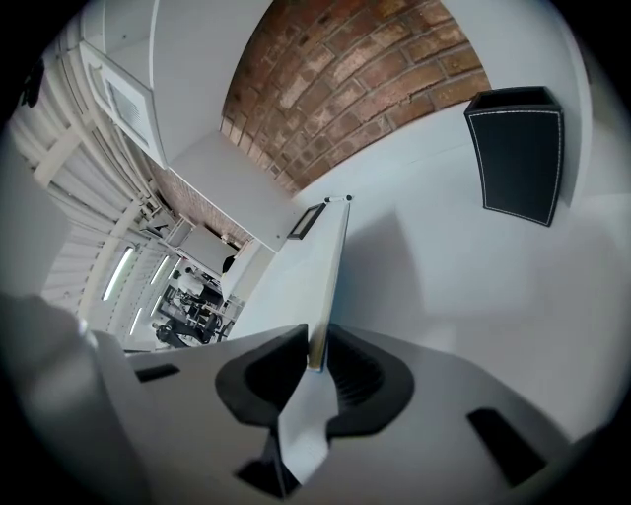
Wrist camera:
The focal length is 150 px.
Is the camera more than 27cm away from the point at <257, 206>?
Yes

Let me check the distance from the point at <229, 128> to the point at <357, 294>. Use cm.
~79.1cm

Tell me how far into the scene the point at <357, 294> sits, measured from the camera. Use cm.
It's 20.3cm away.

How far is the point at <269, 223> located from the point at <189, 228>, in cm?
Estimated: 335.1cm.

